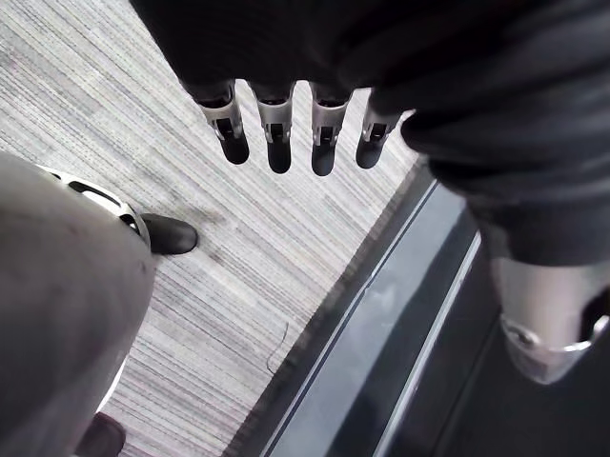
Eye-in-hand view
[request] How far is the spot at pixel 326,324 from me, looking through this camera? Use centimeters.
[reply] around 59.1cm
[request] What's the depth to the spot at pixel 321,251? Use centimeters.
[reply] around 66.0cm
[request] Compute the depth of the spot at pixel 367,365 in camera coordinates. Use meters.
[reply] around 0.537m
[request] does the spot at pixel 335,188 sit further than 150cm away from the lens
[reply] no
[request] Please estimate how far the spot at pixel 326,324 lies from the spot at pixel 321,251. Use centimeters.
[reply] around 16.0cm
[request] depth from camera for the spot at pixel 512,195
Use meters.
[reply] around 0.068m
